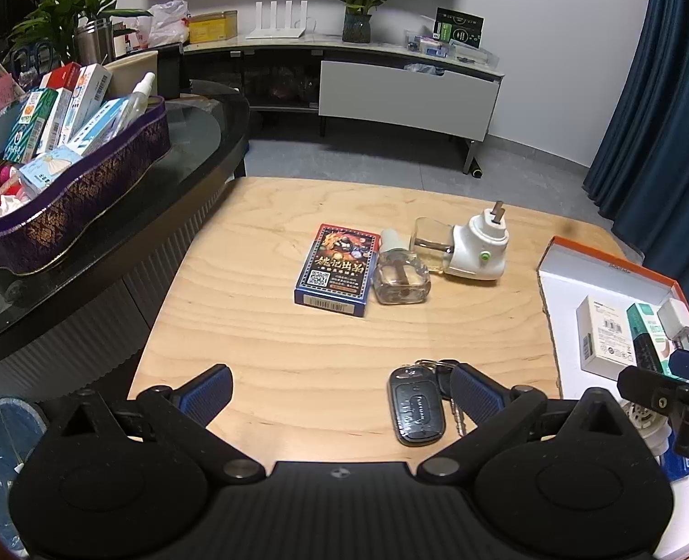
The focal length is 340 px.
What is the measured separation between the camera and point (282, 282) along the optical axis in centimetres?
30.0

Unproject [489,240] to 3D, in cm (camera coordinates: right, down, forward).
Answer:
(12.7, -3.6, 27.9)

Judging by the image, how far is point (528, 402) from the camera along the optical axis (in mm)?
82

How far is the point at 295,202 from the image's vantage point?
1.264 feet

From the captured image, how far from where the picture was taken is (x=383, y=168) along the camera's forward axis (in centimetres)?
124.5

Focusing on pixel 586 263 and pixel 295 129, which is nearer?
pixel 586 263

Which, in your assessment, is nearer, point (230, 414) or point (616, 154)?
point (230, 414)

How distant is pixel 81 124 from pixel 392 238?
41.3 cm

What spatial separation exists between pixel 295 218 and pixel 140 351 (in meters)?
0.275

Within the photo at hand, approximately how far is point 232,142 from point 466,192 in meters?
1.035

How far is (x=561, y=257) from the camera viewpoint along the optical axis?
12.52 inches

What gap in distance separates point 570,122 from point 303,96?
1.326 m

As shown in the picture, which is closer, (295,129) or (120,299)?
(120,299)

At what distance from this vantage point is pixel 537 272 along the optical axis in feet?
1.107

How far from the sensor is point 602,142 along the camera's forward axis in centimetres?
121.7

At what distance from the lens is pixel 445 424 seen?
210mm

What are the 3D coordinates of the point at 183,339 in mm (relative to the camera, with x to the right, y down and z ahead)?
(-130, 47, 249)

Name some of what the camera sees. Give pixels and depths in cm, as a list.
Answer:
- wooden table (262, 324): 26.7 cm
- car key (416, 407): 21.5 cm
